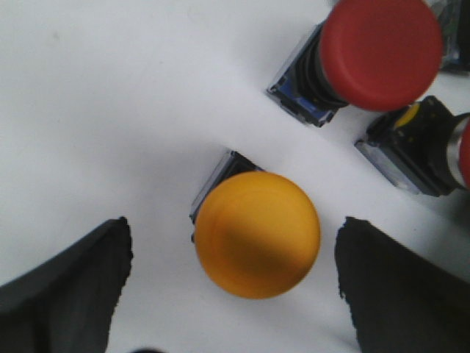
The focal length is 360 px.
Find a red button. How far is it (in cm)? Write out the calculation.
Location: (380, 45)
Endpoints: (320, 55), (440, 55)
Span in the image = 440 - 320 = 120 px
Physical span: about 3.7 cm
Depth = focal length * physical span / span in the image = 360 * 3.7 / 120 = 11.1 cm
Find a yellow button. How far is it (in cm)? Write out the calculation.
Location: (257, 233)
Endpoints: (257, 171), (257, 298)
Span in the image = 298 - 171 = 127 px
Physical span: about 3.8 cm
Depth = focal length * physical span / span in the image = 360 * 3.8 / 127 = 10.8 cm
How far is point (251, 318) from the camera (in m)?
0.188
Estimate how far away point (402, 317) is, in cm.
8.0
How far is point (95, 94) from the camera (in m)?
0.172
